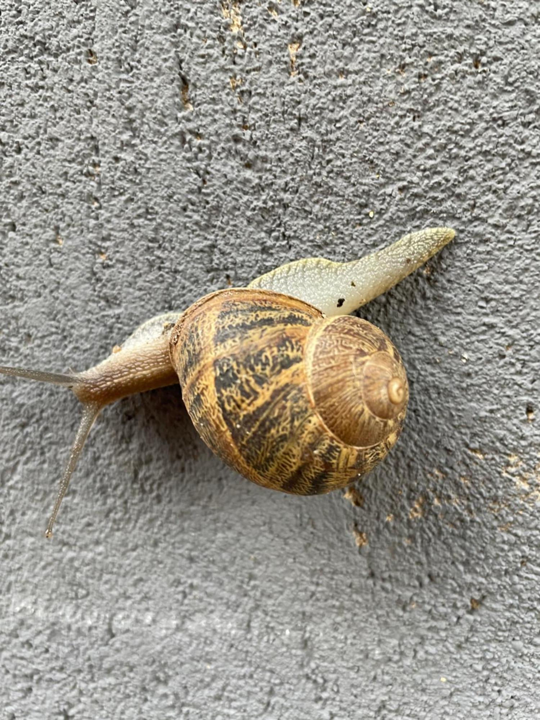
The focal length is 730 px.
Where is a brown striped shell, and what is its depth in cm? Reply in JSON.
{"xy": [288, 388], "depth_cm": 8.9}
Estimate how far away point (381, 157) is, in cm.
11.1
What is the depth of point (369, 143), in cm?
11.1
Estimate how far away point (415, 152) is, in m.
0.11
